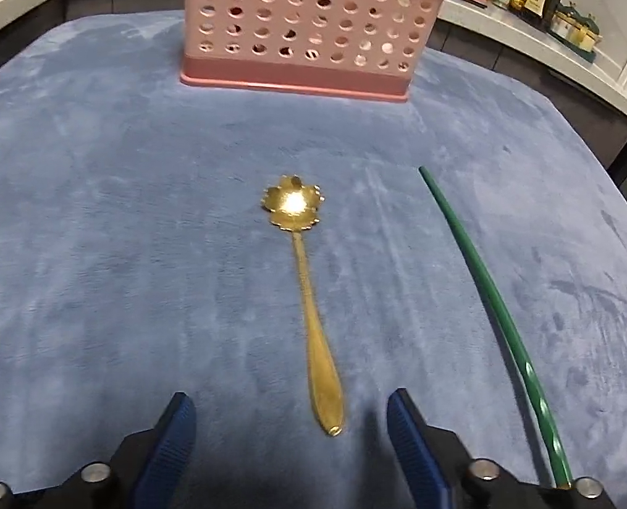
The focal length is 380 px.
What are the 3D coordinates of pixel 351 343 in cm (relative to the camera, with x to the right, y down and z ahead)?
(1.6, 3.6, 15.1)

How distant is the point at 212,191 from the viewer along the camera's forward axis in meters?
0.188

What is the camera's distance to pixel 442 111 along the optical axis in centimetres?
30.6

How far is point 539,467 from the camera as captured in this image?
0.426ft

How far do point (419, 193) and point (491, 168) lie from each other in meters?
0.089

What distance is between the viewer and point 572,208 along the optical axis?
0.268 meters

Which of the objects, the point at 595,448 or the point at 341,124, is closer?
the point at 595,448

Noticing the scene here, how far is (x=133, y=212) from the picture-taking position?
0.557 ft

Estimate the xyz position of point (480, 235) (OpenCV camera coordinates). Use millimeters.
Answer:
(99, -13, 211)

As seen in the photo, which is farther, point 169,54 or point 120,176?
point 169,54

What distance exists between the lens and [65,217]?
16.0 cm

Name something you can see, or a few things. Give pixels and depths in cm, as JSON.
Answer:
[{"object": "spoon", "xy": [304, 297], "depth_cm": 16.0}, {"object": "blue mat", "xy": [41, 265], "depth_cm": 14.1}]

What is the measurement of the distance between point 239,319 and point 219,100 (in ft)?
0.561

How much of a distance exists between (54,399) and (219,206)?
11.6cm

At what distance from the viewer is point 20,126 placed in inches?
7.85

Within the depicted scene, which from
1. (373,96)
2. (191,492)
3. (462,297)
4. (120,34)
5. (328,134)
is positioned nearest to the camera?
(191,492)

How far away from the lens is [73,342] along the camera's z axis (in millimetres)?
124

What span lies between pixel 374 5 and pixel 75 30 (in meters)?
0.331
